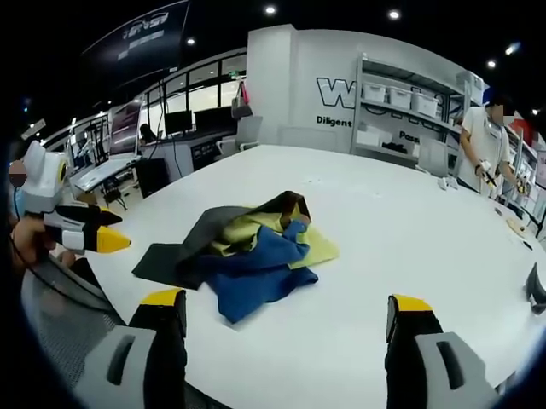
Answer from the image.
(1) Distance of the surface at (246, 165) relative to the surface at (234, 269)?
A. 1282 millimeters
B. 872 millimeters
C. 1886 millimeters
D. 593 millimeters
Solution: D.
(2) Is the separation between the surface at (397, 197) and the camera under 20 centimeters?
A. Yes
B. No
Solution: B.
